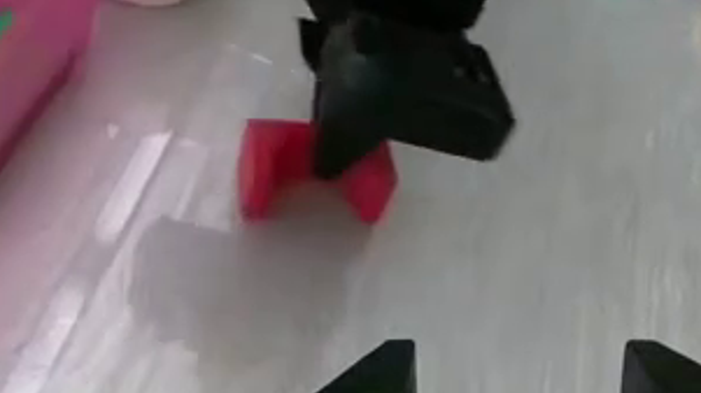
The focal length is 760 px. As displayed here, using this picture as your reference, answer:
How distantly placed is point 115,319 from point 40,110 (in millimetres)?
99

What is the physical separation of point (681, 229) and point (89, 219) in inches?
11.52

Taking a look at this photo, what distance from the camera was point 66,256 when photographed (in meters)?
0.29

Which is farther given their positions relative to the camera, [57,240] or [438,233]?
[438,233]

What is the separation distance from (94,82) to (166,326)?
124 millimetres

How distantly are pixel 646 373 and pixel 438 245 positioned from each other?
0.25m

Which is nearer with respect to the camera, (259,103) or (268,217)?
(268,217)

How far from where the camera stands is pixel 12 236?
29.2cm

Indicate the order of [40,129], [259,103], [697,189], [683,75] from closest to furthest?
[40,129], [259,103], [697,189], [683,75]

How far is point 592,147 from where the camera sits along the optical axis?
411mm

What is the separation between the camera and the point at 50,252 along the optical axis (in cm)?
29.2

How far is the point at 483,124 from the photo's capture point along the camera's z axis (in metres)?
0.21

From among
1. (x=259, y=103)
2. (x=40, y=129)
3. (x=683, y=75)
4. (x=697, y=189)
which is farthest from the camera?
(x=683, y=75)

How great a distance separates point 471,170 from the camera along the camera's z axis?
1.233ft

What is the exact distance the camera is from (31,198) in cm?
30.3

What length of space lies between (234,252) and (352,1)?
117 millimetres

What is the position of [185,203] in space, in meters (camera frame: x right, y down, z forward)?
(-0.067, 0.003, 0.320)

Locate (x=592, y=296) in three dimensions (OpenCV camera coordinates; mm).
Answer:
(115, 47, 346)

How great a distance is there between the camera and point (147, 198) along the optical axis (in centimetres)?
31.7

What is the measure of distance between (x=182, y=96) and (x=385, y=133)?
0.547ft

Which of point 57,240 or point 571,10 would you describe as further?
point 571,10

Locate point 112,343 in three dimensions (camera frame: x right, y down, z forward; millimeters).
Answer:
(-84, 53, 276)

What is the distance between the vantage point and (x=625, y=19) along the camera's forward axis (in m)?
0.50
